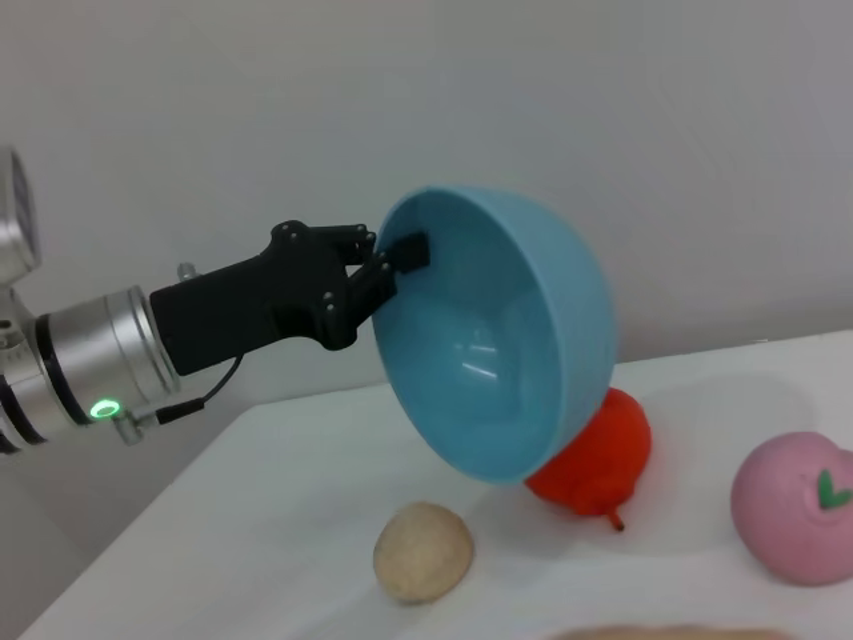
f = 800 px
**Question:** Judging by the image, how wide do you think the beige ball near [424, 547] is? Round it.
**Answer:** 6 centimeters, roughly.

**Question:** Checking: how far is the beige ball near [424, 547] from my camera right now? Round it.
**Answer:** I'd say 48 centimeters.

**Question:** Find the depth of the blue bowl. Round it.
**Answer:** About 47 centimeters.

